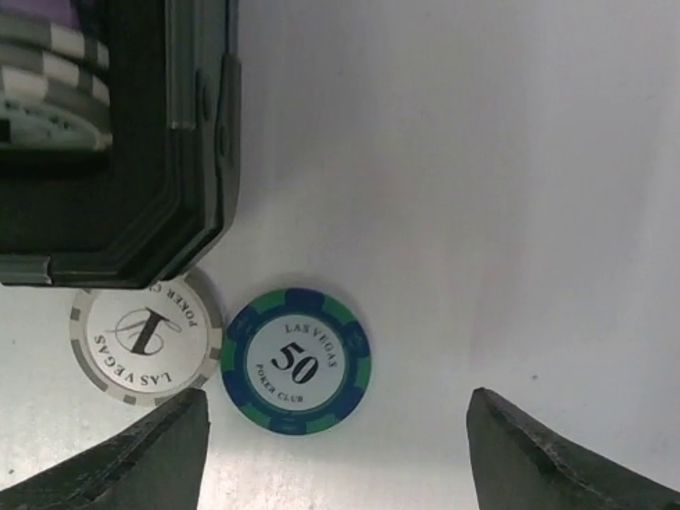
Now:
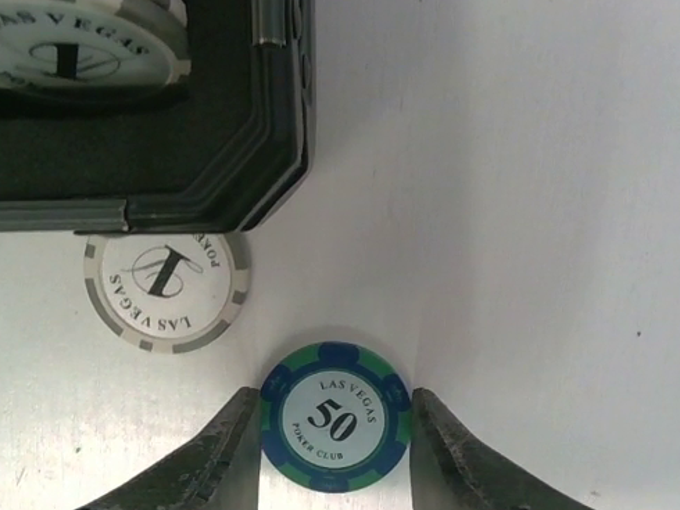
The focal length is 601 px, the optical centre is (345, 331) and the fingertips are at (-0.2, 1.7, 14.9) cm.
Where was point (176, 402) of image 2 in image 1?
[108, 428]
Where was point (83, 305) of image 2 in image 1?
[21, 336]
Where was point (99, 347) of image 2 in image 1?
[35, 376]
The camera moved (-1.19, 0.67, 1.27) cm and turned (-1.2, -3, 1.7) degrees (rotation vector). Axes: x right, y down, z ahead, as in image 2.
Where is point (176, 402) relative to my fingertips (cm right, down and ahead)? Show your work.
Match in image 1: (108, 428)
Lens distortion: small
Corrected for the turn = (108, 428) rotated by (1.2, 3, -1.7) degrees = (147, 420)
Shift in x = 147 - 176 = -29 px
Pixels from centre = 147 - 345 = -198 px
Depth = (focal length * move right - pixels from centre * move ahead) / shift = (601 * (-1.19) - (-198) * 1.27) / (-29) = (-715.19 - (-251.46)) / (-29) = -463.73 / (-29) = 16.0 cm
Right of the camera = (x - centre x) * depth / focal length = (176 - 345) * 16.0 / 601 = -4.5 cm
Down from the camera = (y - centre y) * depth / focal length = (402 - 331) * 16.0 / 601 = 1.9 cm
Offset = (right, down, depth) - fingertips = (-4.5, 1.9, 16.0) - (-0.2, 1.7, 14.9) = (-4.3, 0.2, 1.1) cm
Is that point where the fingertips would close? maybe
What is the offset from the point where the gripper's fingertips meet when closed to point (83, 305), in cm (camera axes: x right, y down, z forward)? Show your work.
Match in image 1: (21, 336)
Lens distortion: small
Corrected for the turn = (21, 336) rotated by (1.2, 3, -1.7) degrees = (61, 332)
Shift in y = 332 - 305 = 27 px
Pixels from centre = 332 - 331 = 1 px
Depth = (focal length * move down - pixels from centre * move ahead) / shift = (601 * 0.67 - 1 * 1.27) / 27 = (402.67 - 1.27) / 27 = 401.4 / 27 = 14.9 cm
Right of the camera = (x - centre x) * depth / focal length = (83 - 345) * 14.9 / 601 = -6.5 cm
Down from the camera = (y - centre y) * depth / focal length = (305 - 331) * 14.9 / 601 = -0.6 cm
Offset = (right, down, depth) - fingertips = (-6.5, -0.6, 14.9) - (-0.2, 1.7, 14.9) = (-6.3, -2.3, 0.0) cm
Is that point where the fingertips would close? no
